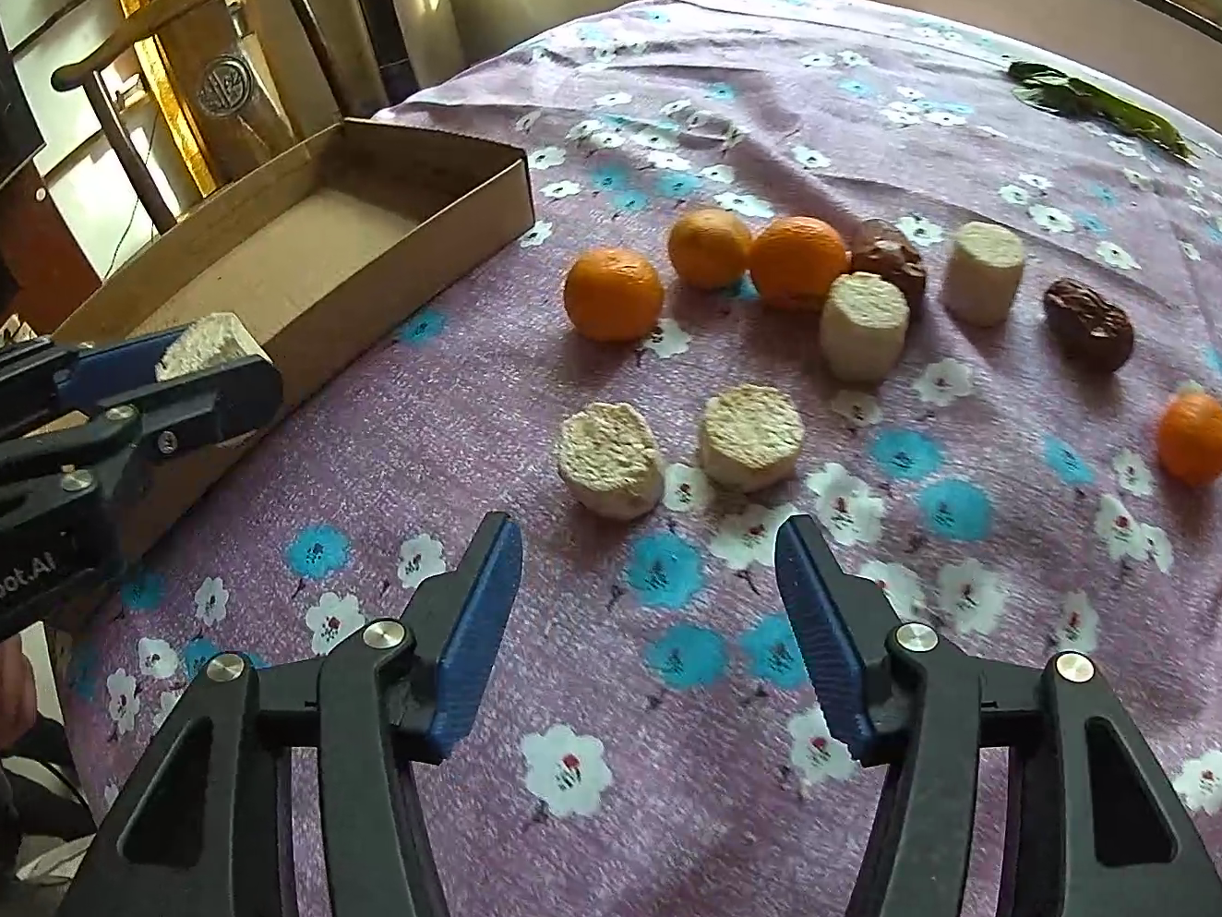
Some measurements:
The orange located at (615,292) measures 1.4 inches across.
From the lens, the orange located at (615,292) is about 7.5 inches away.
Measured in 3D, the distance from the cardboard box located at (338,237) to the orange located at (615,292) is 7.7 inches.
